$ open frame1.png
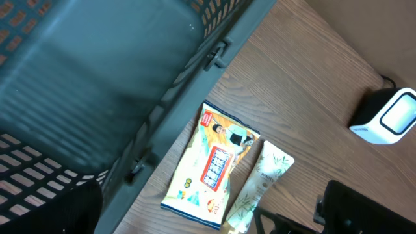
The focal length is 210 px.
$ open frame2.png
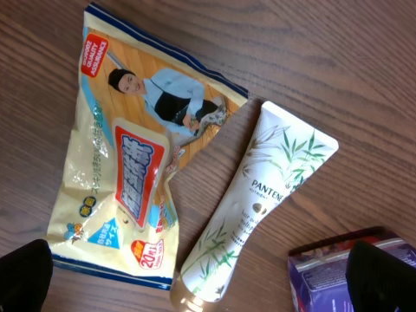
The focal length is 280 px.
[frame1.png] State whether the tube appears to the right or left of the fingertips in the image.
right
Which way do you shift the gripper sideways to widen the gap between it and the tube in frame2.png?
left
